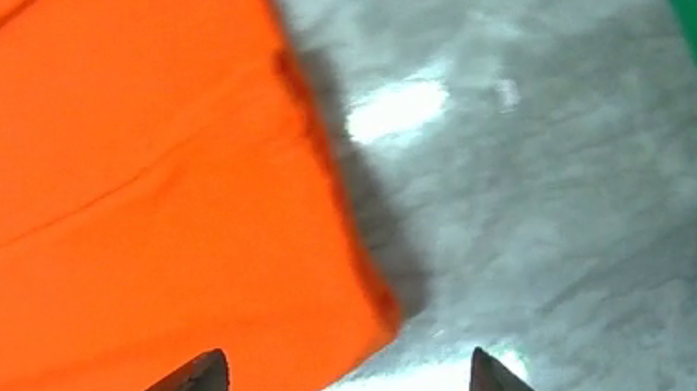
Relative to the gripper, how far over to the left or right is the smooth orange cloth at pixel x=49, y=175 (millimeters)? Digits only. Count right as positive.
-105
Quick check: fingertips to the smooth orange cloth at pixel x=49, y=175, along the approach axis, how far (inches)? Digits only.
4.1
